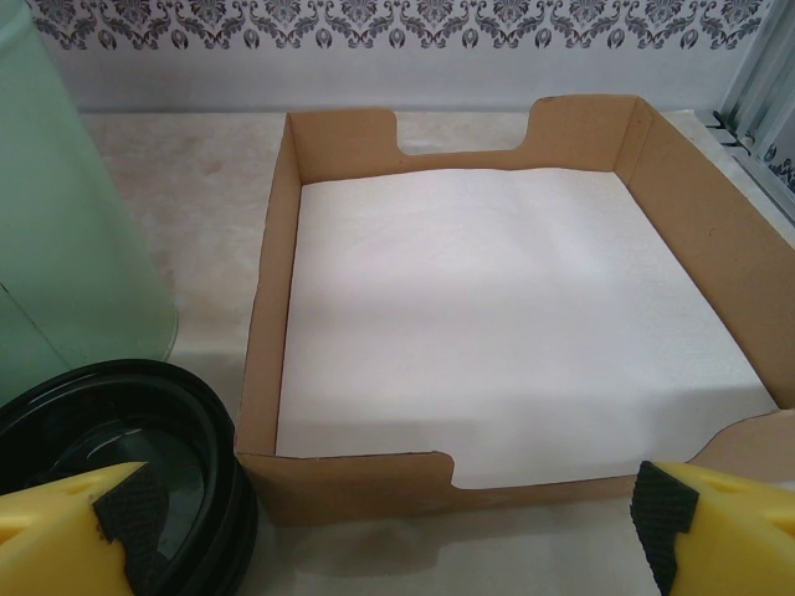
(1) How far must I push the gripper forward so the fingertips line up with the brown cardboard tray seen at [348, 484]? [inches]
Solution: 1.6 in
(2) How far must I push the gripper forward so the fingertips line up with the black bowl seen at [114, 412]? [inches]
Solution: 2.5 in
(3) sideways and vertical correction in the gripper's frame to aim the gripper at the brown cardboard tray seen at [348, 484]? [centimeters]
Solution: left 1.5 cm; down 4.1 cm
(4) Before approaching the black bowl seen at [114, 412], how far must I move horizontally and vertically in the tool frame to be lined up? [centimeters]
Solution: left 9.6 cm; down 3.2 cm
